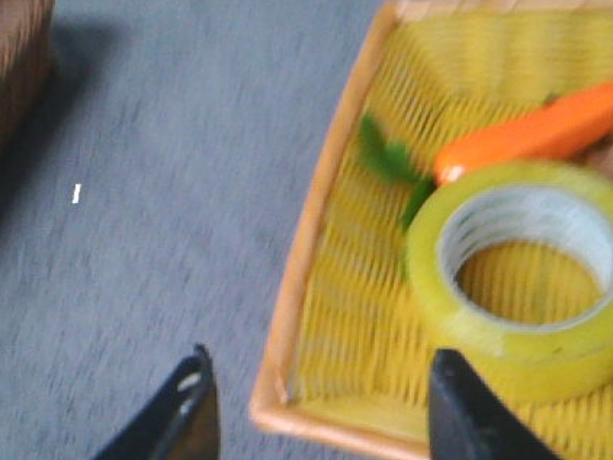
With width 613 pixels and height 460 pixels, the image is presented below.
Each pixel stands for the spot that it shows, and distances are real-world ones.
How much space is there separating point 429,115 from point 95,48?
308mm

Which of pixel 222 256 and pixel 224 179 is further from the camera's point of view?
pixel 224 179

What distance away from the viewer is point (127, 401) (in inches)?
15.87

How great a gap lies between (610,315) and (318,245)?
0.448 feet

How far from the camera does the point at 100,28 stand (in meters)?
0.61

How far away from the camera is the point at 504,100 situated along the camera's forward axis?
0.44 metres

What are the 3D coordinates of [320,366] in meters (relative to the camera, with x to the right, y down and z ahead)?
(0.007, 0.064, 0.336)

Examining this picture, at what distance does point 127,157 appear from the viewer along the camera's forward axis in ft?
1.68

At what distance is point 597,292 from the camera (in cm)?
36.2

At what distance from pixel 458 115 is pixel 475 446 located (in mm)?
383

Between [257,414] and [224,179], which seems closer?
[257,414]

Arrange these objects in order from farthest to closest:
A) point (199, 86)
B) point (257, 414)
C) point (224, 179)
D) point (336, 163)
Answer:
1. point (199, 86)
2. point (224, 179)
3. point (336, 163)
4. point (257, 414)

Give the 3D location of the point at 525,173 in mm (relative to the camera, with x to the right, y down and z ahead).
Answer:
(109, -28, 353)

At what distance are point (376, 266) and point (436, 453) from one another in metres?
0.28

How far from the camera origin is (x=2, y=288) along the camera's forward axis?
472mm

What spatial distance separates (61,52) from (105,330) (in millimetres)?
285

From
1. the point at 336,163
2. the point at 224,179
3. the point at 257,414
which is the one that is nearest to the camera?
the point at 257,414

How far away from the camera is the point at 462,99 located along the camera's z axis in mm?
450

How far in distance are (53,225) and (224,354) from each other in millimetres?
172

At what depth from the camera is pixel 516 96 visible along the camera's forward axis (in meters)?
0.44

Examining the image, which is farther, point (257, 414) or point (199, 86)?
point (199, 86)

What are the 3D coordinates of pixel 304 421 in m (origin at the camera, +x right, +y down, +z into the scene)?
(-0.001, 0.080, 0.301)

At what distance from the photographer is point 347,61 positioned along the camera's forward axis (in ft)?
1.68
